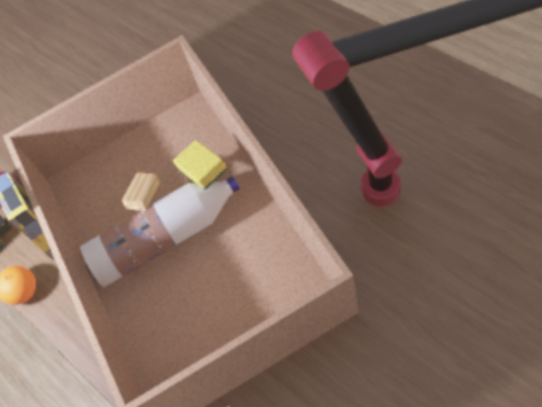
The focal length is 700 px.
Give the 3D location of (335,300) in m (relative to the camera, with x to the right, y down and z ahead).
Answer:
(0.098, 0.150, 1.113)

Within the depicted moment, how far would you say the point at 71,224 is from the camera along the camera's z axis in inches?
54.58

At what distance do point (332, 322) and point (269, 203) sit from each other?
10.61 inches

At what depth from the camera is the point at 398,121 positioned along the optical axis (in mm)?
1382

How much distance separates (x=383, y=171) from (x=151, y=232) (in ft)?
1.390

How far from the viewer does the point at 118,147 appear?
4.778 ft

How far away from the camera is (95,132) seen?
1.418m

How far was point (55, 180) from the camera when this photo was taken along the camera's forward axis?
1442 millimetres

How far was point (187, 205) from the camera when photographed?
4.153ft

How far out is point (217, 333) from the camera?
123.7cm

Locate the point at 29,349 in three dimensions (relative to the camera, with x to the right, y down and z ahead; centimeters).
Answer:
(-72.9, 44.0, 207.7)

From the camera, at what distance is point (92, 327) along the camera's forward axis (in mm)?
1104

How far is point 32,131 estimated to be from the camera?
1.321 metres

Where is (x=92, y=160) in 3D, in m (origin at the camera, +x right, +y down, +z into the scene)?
(-0.380, -0.092, 1.451)

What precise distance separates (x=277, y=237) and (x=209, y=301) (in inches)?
6.76
